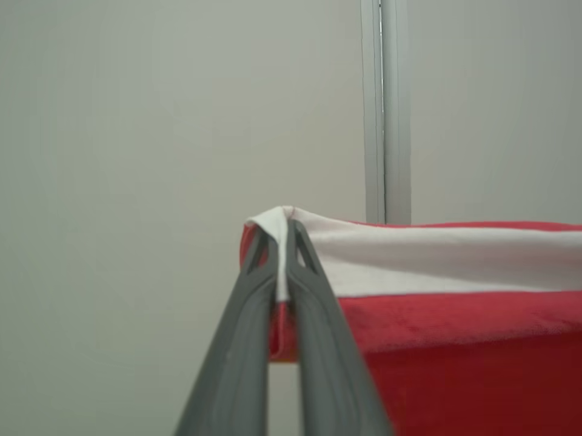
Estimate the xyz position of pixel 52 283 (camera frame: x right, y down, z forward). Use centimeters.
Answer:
(-34.9, 9.6, 42.5)

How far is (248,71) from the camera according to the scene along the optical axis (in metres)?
0.438

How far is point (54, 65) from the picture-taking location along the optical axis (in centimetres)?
41.2

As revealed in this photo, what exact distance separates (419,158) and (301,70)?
0.230 m

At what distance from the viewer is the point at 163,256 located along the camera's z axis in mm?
439

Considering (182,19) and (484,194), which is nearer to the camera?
(182,19)

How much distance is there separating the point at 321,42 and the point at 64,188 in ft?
1.448

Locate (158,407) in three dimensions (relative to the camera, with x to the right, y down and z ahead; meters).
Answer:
(-0.200, 0.288, 0.448)

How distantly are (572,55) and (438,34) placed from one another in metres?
0.247

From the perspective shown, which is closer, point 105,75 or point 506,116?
point 105,75

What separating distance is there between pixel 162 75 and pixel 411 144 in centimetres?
39.4

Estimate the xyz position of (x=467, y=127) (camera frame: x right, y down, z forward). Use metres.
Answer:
(0.283, -0.145, 0.467)

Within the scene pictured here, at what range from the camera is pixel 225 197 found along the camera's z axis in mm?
445

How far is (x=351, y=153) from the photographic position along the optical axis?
45.9cm

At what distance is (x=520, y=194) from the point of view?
0.480 m

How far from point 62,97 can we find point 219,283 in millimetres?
358

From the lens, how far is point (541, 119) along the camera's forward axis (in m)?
0.476

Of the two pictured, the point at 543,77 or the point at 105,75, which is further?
the point at 543,77

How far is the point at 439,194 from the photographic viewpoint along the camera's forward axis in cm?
46.9

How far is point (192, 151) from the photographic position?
0.438 m

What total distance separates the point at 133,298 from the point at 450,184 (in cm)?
51.7
